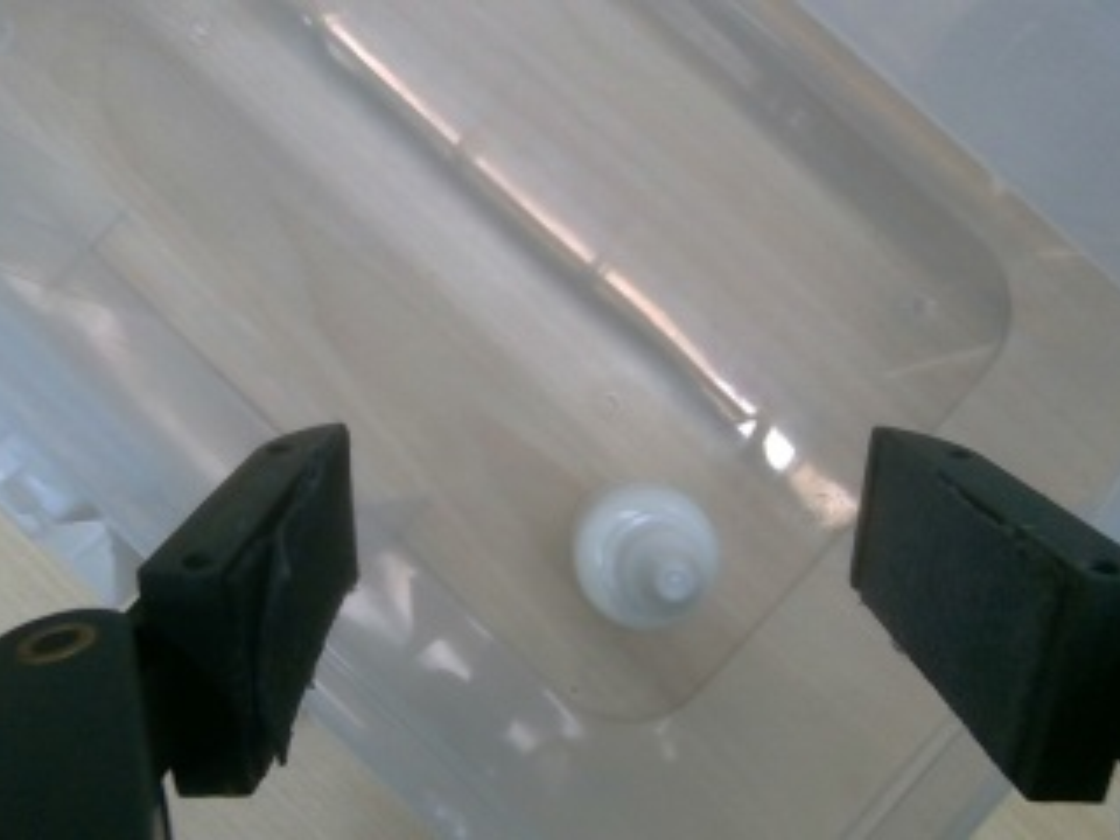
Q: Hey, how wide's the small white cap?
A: About 39 mm
